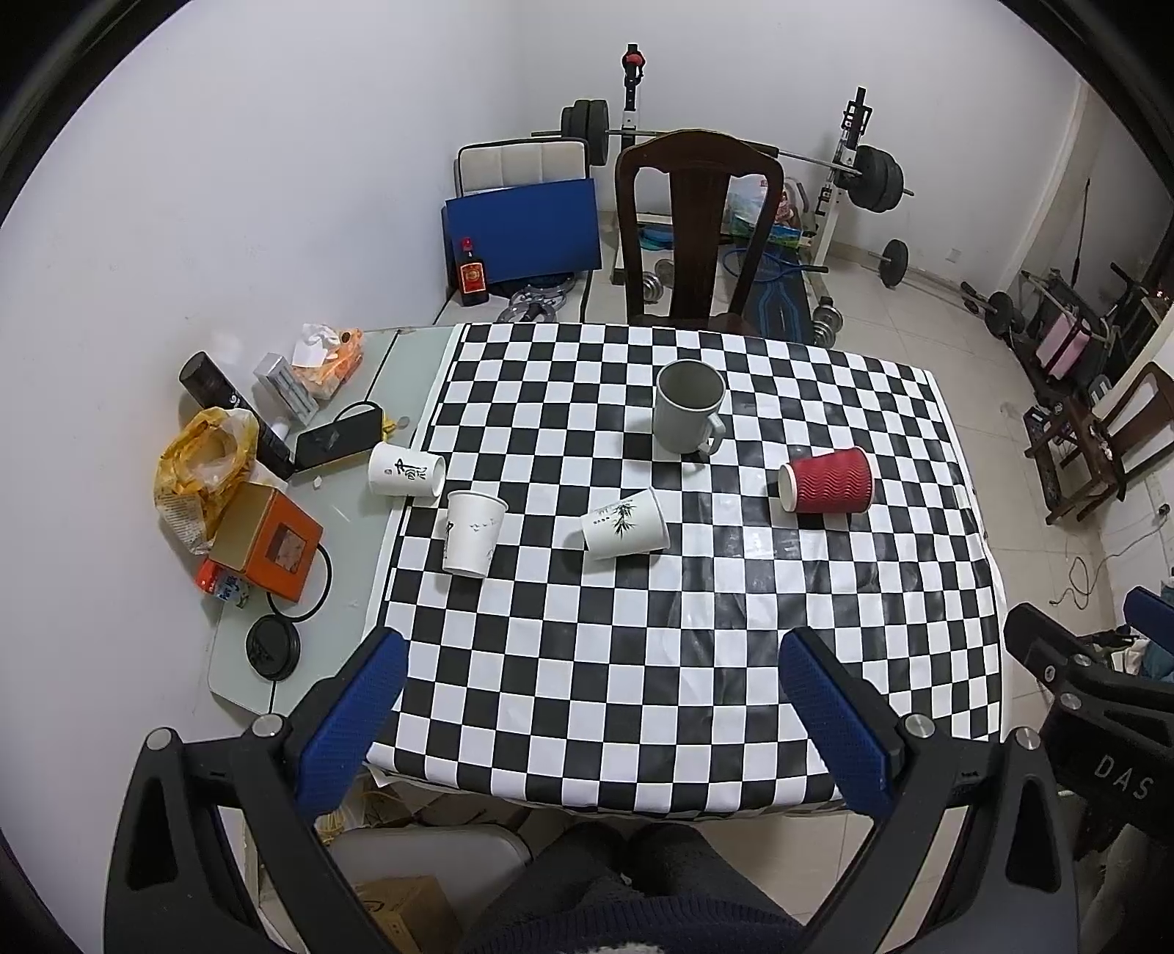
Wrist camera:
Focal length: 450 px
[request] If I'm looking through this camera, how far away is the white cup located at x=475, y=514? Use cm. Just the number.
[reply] 50.0
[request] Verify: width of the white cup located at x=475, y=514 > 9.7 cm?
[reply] No.
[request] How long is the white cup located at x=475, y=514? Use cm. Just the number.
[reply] 9.6
